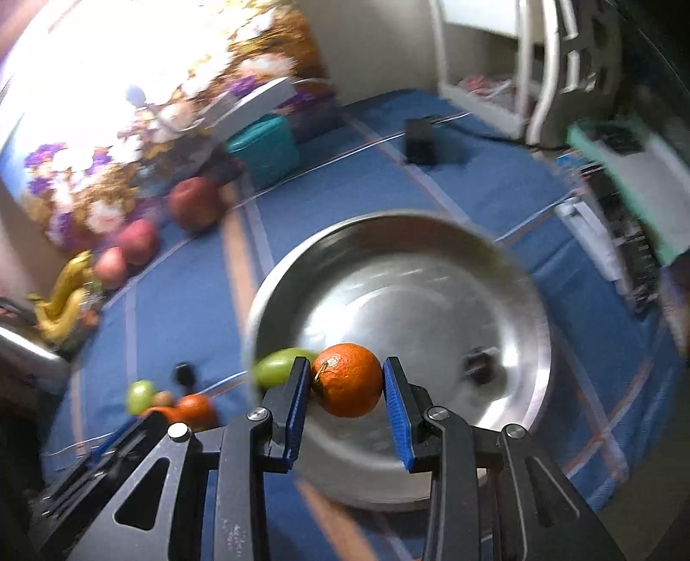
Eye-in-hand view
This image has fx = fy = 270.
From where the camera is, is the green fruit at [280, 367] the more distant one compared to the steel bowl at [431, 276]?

no

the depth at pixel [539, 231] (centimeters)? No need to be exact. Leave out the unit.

22

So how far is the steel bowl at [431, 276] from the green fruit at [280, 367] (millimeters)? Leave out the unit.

146

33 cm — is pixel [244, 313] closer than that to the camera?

yes

